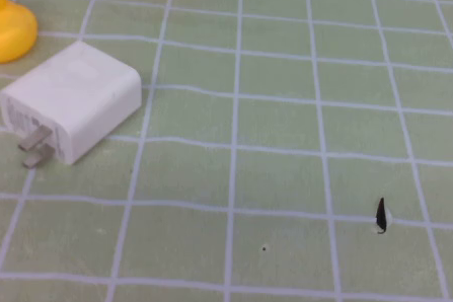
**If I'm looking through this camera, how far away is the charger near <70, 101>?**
Roughly 0.30 m.

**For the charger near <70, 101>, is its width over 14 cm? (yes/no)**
No.

